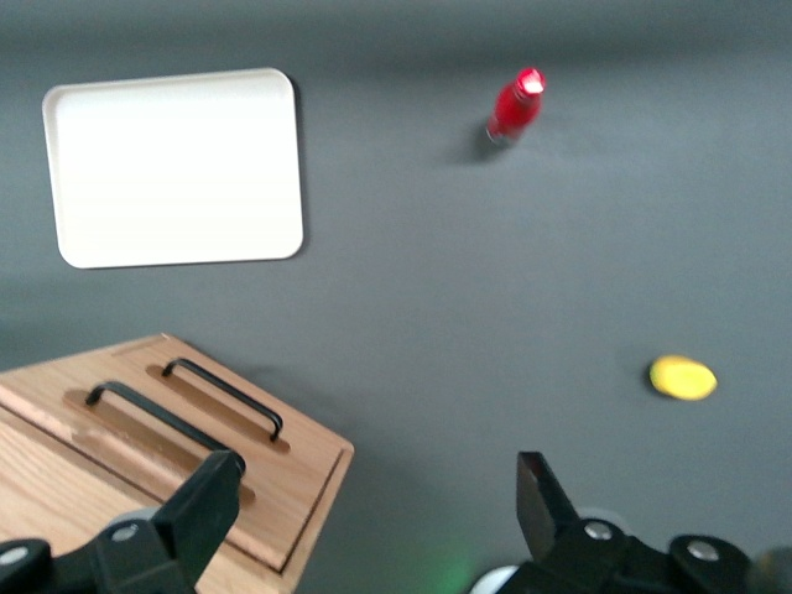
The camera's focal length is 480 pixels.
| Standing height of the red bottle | 19 centimeters |
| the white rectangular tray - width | 27 centimeters |
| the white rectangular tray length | 39 centimeters |
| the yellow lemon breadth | 5 centimeters |
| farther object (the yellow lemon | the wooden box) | The yellow lemon |
